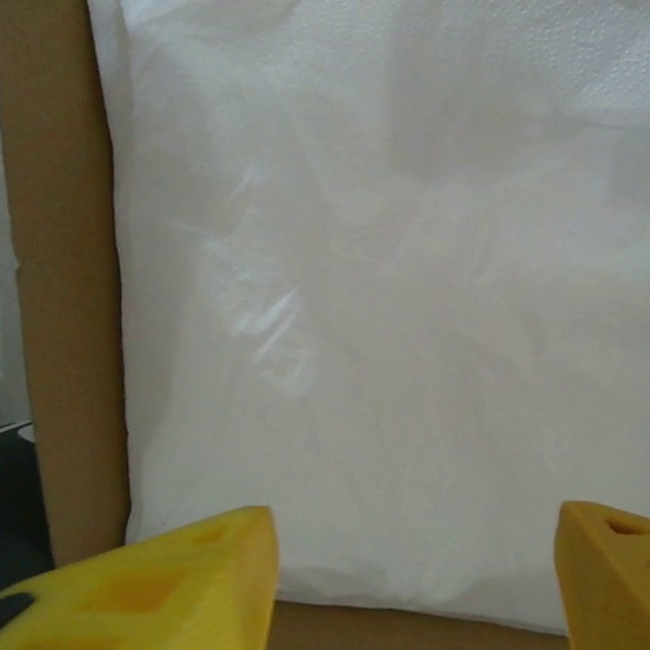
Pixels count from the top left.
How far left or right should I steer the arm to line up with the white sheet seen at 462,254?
Right by 1.4 centimetres.
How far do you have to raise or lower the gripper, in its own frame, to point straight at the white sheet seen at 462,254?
Up by 2.3 centimetres.
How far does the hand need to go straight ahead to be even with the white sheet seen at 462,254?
Approx. 8.3 centimetres.
